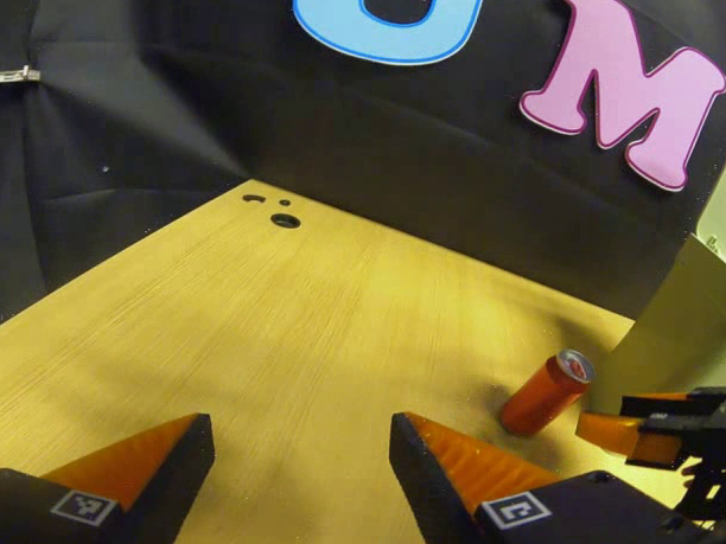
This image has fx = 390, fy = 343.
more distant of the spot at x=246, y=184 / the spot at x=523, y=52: The spot at x=246, y=184
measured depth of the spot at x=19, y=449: 167 mm
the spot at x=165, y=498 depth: 87 mm
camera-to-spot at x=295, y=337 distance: 413 mm
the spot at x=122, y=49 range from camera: 482 mm
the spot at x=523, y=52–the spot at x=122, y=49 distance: 703 mm
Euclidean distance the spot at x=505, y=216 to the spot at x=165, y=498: 671 mm
